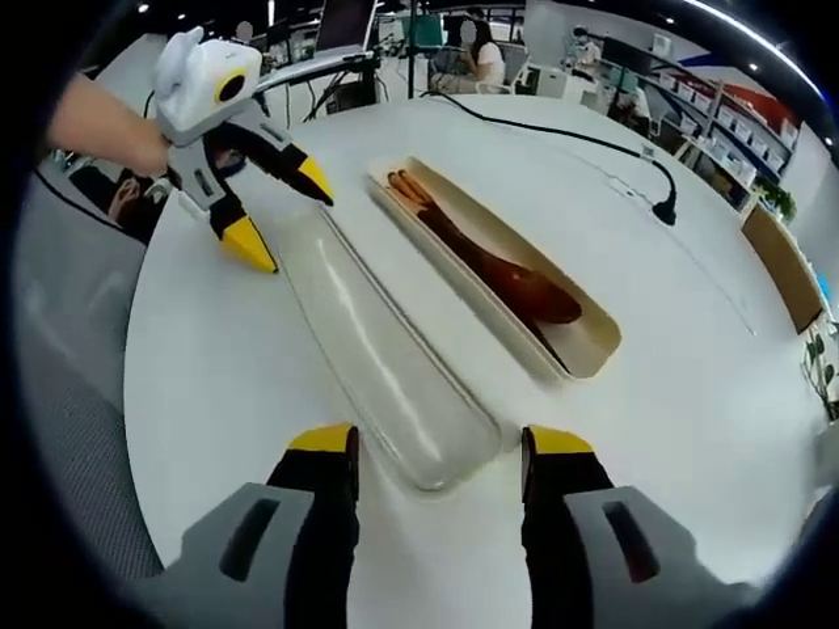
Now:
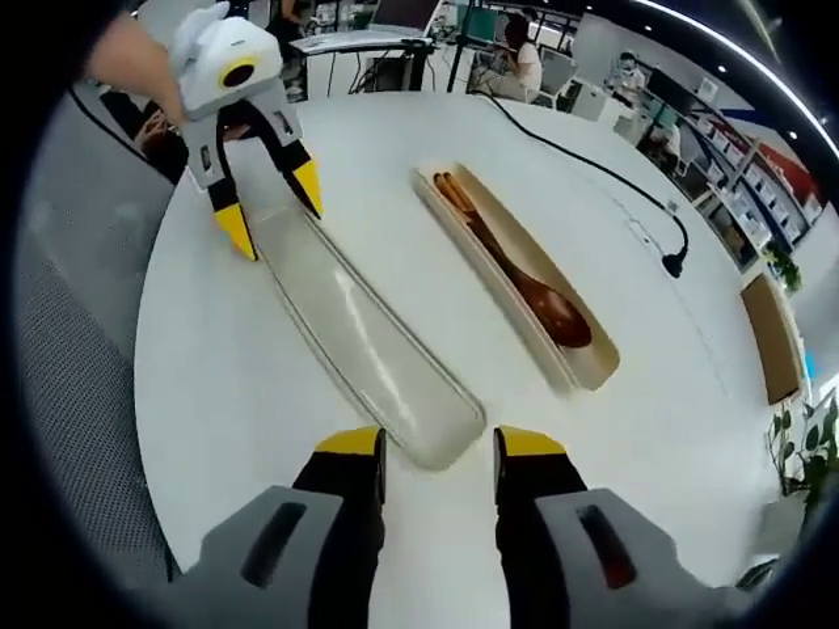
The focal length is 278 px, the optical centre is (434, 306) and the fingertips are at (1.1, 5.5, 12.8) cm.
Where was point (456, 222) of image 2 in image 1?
[411, 215]
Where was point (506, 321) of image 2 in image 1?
[473, 313]
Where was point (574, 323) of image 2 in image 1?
[555, 299]
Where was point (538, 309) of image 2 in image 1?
[508, 292]
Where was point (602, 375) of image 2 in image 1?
[600, 357]
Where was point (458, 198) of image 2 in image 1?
[413, 192]
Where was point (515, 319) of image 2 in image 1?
[482, 309]
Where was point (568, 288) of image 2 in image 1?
[544, 263]
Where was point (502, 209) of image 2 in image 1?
[461, 193]
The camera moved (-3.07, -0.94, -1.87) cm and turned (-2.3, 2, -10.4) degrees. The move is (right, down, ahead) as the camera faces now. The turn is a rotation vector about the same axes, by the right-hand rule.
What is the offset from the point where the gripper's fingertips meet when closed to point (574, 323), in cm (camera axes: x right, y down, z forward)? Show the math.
In image 1: (555, 299)
Lens distortion: too large to triangulate
Depth ≈ 17.3 cm
Right of the camera ≈ 9.6 cm
Down from the camera ≈ 1.1 cm
Offset = (right, down, depth) − fingertips = (9.6, 1.1, 17.3) − (1.1, 5.5, 12.8) = (8.5, -4.4, 4.5) cm
Between the fingers? no
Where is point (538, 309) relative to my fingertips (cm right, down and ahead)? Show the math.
In image 1: (508, 292)
Lens distortion: too large to triangulate
Depth ≈ 18.1 cm
Right of the camera ≈ 7.1 cm
Down from the camera ≈ 0.2 cm
Offset = (right, down, depth) − fingertips = (7.1, 0.2, 18.1) − (1.1, 5.5, 12.8) = (6.0, -5.3, 5.3) cm
Between the fingers? no
